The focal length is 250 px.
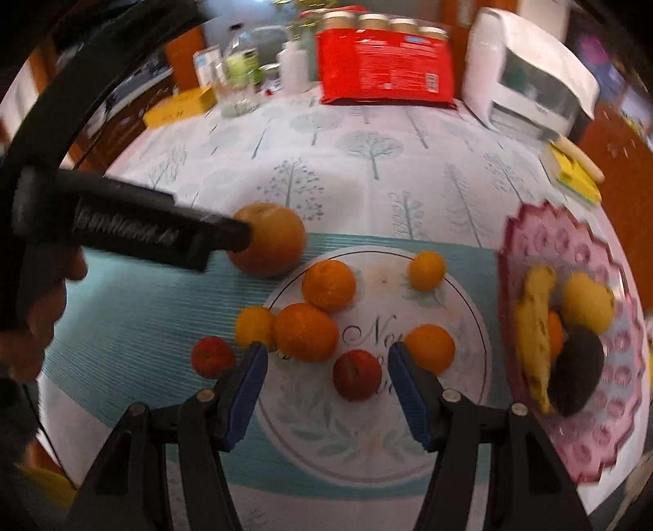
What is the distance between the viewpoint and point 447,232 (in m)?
0.24

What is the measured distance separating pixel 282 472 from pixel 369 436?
0.07 metres

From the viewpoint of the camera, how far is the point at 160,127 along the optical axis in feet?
1.37

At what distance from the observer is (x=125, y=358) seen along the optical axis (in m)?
0.18

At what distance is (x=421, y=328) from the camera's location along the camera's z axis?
0.542ft

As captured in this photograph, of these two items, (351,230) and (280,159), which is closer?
(351,230)

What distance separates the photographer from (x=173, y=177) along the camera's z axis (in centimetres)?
29.9

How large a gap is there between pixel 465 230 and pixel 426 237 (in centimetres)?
5.3

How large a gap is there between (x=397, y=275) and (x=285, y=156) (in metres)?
0.22

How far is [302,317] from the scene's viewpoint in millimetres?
158

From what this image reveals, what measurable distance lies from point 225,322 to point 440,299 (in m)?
0.19

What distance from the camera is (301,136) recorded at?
1.074 feet

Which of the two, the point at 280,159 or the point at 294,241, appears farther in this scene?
the point at 280,159

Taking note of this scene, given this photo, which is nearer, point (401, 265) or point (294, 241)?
point (294, 241)

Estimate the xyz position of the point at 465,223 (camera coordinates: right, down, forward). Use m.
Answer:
(0.154, -0.064, 0.244)

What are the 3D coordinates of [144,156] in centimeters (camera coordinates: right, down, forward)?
(-36.5, -24.9, 35.2)

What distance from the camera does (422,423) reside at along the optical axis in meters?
0.07
